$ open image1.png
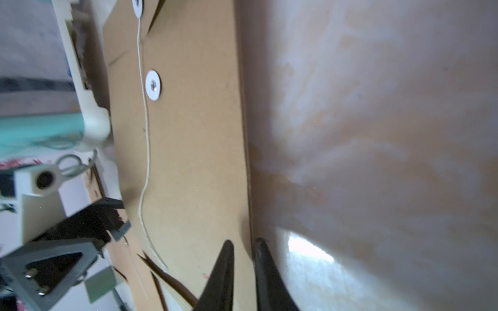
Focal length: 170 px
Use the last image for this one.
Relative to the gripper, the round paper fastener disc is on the left.
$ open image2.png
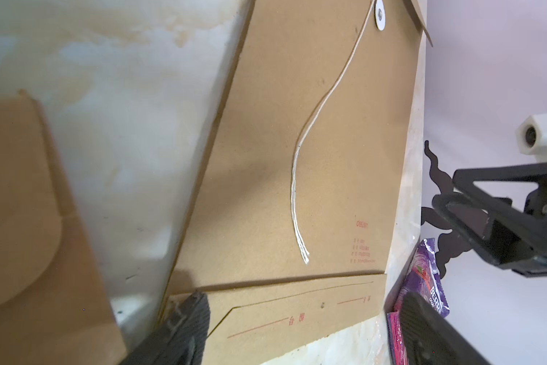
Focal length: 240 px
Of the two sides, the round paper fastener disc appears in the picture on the right.
